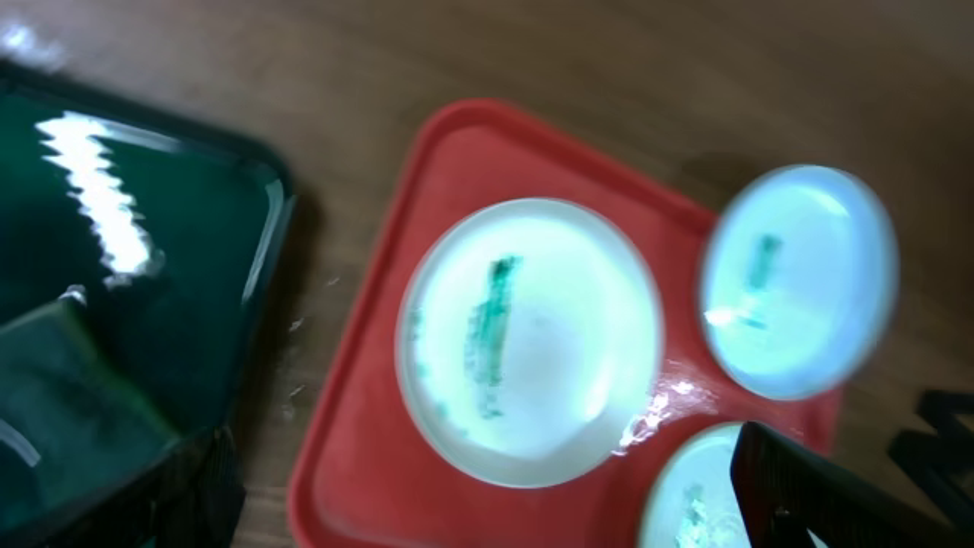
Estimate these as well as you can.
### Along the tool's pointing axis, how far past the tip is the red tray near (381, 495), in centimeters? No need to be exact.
14 centimeters

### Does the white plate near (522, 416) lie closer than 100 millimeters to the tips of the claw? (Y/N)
N

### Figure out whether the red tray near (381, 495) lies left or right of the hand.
left

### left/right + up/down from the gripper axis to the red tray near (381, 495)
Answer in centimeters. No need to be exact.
left 7 centimeters; down 18 centimeters

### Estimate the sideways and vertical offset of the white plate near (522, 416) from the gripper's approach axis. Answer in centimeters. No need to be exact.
right 2 centimeters; down 16 centimeters

